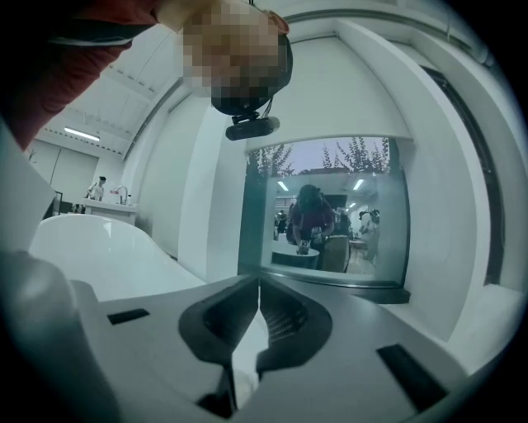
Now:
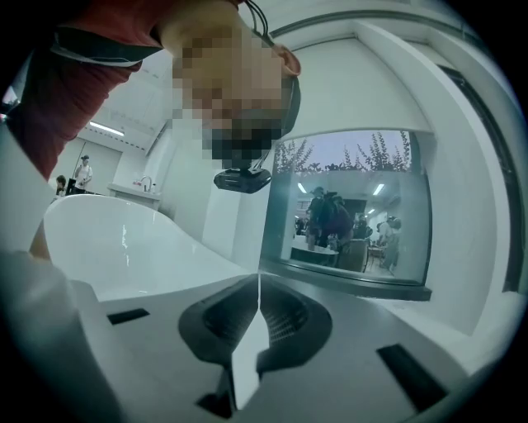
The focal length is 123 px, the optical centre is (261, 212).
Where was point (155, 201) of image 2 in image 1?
[131, 214]
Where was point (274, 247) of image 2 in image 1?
[252, 254]
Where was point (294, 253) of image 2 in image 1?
[275, 257]
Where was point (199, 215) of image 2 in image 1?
[175, 227]
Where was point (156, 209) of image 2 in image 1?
[133, 222]
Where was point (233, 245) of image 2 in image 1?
[206, 265]
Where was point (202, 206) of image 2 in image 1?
[178, 218]
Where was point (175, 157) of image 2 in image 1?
[150, 163]
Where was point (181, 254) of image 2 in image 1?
[159, 272]
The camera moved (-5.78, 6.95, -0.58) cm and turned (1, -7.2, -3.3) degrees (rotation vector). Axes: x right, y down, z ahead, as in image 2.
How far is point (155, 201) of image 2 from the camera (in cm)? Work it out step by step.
Match in image 1: (131, 214)
Lens distortion: too large to triangulate
Depth by eye ≈ 95.3 cm
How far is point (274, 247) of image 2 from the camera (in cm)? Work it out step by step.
Match in image 1: (252, 254)
Lens distortion: small
Without the rotation = (252, 254) rotated by (-1, 7.2, 3.3) degrees = (265, 256)
Disparity in x = 265 − 274 = -9 px, too small to triangulate
Depth by eye ≈ 83.8 cm
